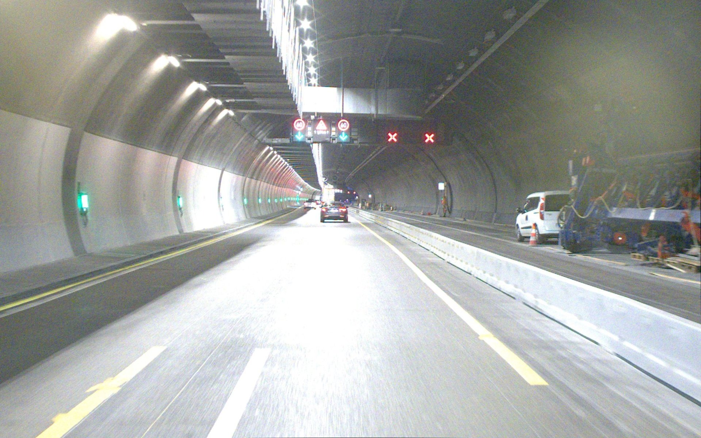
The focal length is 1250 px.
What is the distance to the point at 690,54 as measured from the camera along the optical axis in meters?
31.8

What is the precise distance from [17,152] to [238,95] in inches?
928

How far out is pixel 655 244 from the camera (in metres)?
32.2

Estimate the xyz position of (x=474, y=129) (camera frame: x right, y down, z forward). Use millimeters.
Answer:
(7907, -5253, 78014)

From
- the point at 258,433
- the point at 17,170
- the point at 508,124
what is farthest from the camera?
the point at 508,124

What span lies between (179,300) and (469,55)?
117 feet

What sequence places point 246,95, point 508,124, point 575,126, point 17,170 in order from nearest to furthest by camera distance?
1. point 17,170
2. point 246,95
3. point 575,126
4. point 508,124

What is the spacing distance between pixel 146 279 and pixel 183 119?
67.3 ft

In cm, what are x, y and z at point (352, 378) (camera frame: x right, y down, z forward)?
(4, 139, 1068)

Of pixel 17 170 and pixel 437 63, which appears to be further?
pixel 437 63

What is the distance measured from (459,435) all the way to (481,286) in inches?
551

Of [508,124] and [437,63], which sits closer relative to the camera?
[437,63]

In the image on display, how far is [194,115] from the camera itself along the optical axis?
1760 inches

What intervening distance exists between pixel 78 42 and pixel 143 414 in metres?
17.2

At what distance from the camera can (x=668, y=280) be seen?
2388 centimetres

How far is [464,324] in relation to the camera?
50.6ft

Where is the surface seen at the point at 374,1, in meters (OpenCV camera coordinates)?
(0.89, -7.10, 41.90)

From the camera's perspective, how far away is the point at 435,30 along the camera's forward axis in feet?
157

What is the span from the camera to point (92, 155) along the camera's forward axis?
30.9 metres

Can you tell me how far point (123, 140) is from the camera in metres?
34.6

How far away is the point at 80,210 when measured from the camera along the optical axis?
29756 mm

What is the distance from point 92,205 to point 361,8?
1501 centimetres

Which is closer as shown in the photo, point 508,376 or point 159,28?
point 508,376
